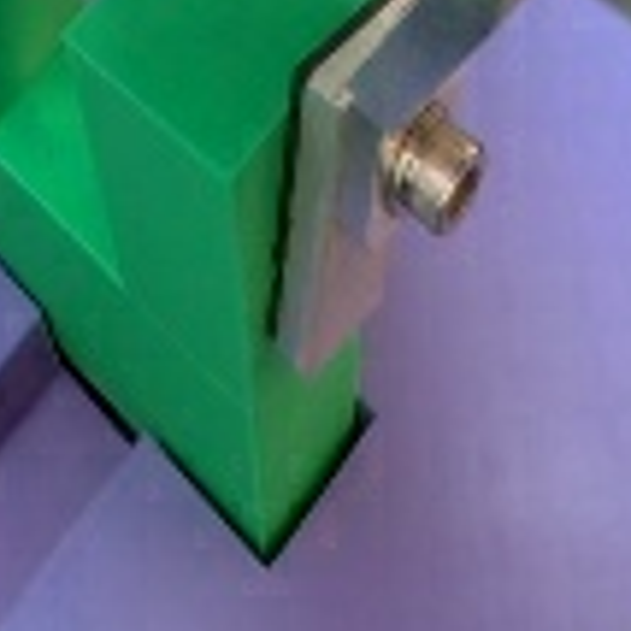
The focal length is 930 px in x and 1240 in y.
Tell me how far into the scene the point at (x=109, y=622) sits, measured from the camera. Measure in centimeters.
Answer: Somewhere near 17.7 centimeters.
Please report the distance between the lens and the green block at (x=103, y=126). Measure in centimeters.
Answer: Somewhere near 12.8 centimeters.
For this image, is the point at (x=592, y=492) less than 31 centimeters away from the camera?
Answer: Yes
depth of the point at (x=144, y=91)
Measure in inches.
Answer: The camera is 4.6 inches from the point at (x=144, y=91).
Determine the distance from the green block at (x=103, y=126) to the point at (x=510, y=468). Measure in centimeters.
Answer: Estimated: 10.1 centimeters.
